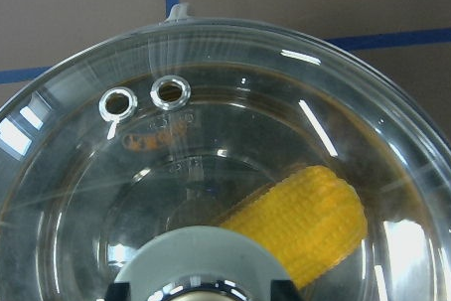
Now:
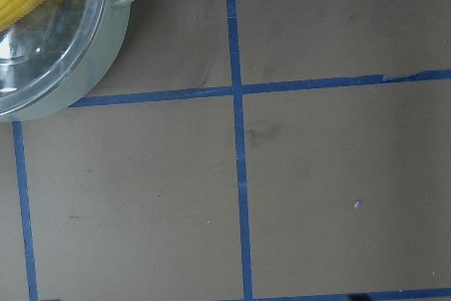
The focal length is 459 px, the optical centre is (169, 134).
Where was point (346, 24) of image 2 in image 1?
out of view
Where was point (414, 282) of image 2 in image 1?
out of view
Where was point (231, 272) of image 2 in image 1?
out of view
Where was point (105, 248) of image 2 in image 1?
out of view
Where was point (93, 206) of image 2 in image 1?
out of view
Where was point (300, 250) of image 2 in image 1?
out of view
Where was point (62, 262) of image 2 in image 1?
out of view
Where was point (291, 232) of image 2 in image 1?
out of view
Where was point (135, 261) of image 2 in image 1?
out of view
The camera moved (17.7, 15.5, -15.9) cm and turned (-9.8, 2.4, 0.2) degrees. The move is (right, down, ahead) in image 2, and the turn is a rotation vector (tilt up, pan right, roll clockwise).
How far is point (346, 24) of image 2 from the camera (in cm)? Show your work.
Match in image 1: out of view, so can't triangulate
Estimated depth ≈ 47.8 cm
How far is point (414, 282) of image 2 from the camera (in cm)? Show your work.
Match in image 1: out of view, so can't triangulate
Estimated depth ≈ 50.1 cm
